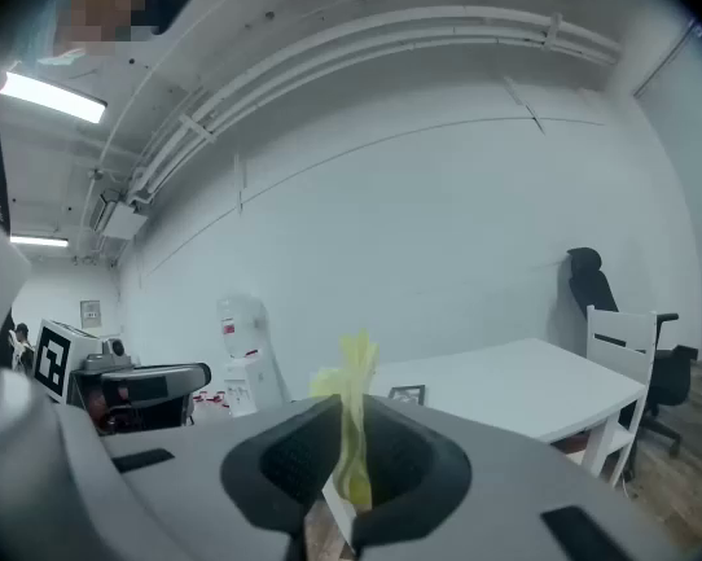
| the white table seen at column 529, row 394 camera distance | 33 centimeters |
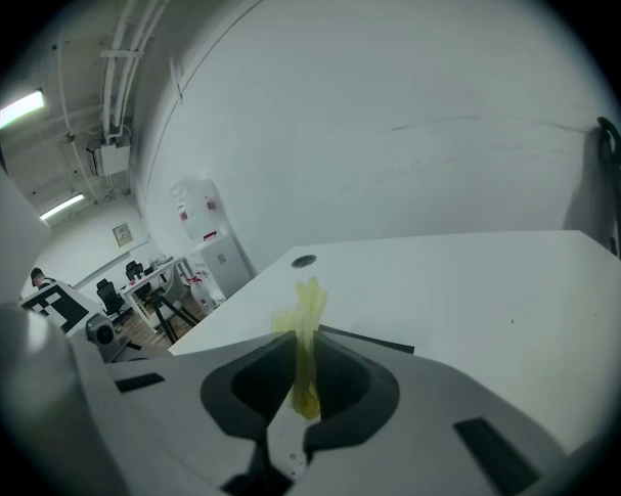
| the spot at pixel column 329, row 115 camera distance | 49 centimeters |
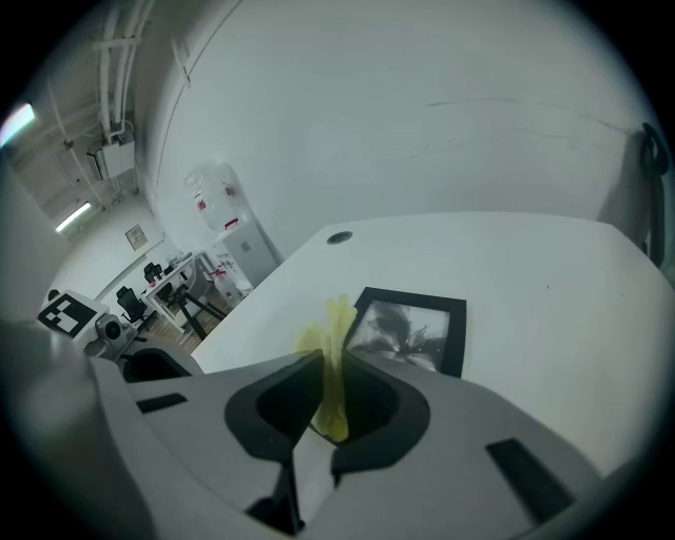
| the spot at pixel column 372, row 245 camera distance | 31 centimeters |
